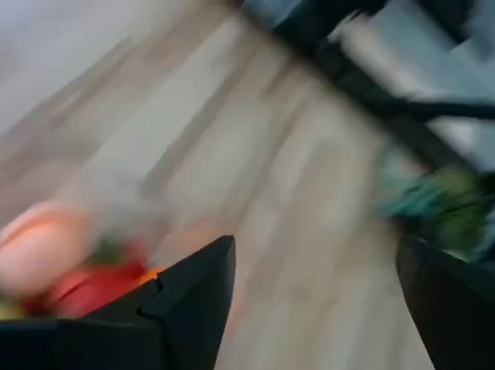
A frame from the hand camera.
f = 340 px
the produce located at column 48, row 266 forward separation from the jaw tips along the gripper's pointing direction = 8.2cm
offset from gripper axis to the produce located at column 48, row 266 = left by 15.8cm, then down by 5.9cm
